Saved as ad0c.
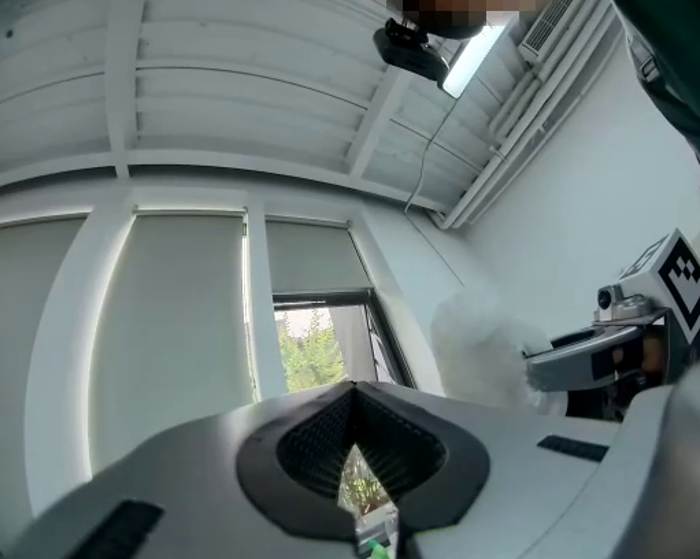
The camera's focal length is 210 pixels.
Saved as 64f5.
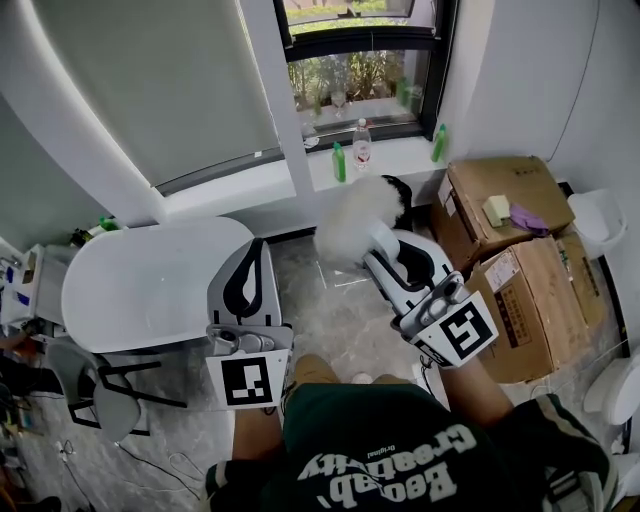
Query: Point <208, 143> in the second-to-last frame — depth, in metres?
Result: 1.095
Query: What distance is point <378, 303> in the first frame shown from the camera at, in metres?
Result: 1.392
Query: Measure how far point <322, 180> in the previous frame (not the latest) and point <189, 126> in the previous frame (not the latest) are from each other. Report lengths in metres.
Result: 1.013
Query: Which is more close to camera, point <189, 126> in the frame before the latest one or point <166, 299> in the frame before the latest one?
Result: point <166, 299> in the frame before the latest one
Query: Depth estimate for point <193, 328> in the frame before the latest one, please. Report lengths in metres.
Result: 0.800
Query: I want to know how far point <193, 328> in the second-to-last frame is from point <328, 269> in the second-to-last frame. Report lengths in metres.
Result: 0.861
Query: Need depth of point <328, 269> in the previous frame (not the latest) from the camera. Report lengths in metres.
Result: 1.381
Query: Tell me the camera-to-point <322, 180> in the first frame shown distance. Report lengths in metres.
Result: 1.456
